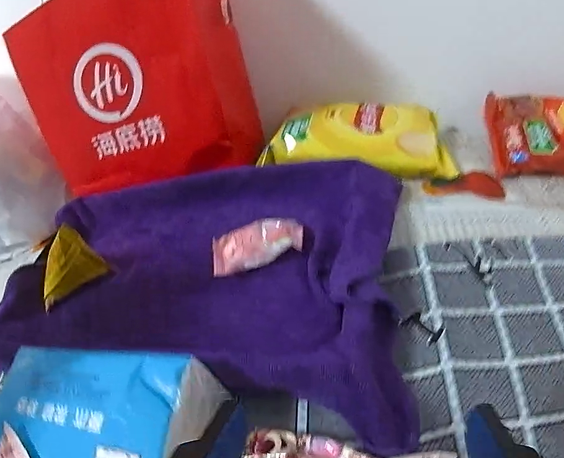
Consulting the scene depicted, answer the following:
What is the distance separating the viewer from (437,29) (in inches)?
14.74

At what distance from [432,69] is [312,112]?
0.503ft

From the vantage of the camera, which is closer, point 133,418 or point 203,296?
point 133,418

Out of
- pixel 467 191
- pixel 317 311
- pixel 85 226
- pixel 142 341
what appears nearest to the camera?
pixel 317 311

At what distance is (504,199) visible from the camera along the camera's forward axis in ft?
1.020

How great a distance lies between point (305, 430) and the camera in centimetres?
18.5

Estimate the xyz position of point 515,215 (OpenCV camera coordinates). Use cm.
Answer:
(19.9, -1.9, 28.7)

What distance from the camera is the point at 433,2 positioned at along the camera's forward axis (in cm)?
35.7

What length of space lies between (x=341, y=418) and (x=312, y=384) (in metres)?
0.029

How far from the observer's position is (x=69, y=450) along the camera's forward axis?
0.144m

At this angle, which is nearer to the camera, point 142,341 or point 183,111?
point 142,341

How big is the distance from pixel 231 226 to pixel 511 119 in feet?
1.002

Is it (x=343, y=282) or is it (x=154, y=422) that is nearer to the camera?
(x=154, y=422)

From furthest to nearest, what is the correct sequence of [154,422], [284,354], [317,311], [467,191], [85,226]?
[85,226], [467,191], [317,311], [284,354], [154,422]

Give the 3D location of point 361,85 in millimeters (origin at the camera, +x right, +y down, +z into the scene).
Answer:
(86, -174, 429)

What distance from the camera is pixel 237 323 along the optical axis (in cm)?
25.2

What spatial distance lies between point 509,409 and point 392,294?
0.109m

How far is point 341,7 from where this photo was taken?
380 millimetres

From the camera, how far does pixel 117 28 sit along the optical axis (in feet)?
0.972

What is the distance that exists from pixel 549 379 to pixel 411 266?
12.2cm

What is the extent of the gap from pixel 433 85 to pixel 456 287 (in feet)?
0.944

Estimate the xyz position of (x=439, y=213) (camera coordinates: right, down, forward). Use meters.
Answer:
(0.132, -0.016, 0.306)

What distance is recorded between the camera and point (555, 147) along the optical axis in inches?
12.37
